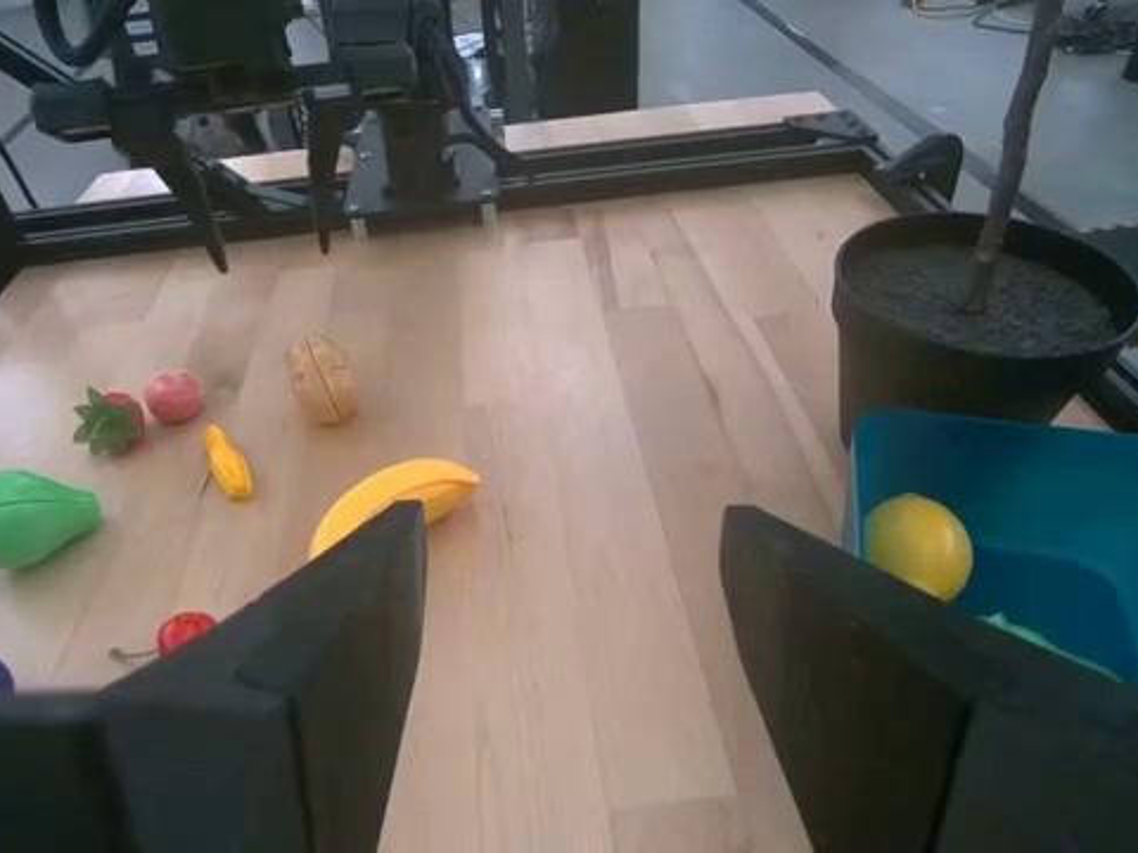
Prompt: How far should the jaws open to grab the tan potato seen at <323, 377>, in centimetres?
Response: approx. 3.5 cm

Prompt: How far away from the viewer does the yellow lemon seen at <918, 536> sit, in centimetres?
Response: approx. 30.5 cm

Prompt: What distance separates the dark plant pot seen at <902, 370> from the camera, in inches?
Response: approx. 12.7 in

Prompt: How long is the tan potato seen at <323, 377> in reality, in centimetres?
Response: approx. 5.5 cm

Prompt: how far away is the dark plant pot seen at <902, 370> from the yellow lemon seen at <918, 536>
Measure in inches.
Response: approx. 2.8 in

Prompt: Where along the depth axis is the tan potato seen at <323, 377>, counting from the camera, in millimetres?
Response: approx. 436 mm

